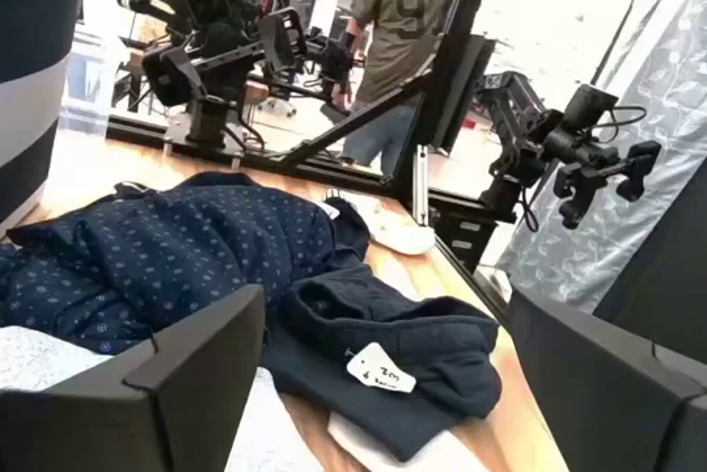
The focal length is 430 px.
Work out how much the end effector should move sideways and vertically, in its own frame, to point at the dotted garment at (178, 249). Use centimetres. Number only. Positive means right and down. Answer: (-13.9, 5.9)
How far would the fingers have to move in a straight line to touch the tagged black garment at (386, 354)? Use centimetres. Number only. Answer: 24.8
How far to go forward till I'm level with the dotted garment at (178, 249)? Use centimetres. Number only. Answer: 19.9
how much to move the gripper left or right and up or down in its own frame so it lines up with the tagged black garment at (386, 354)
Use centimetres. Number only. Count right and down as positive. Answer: (1.9, 15.0)
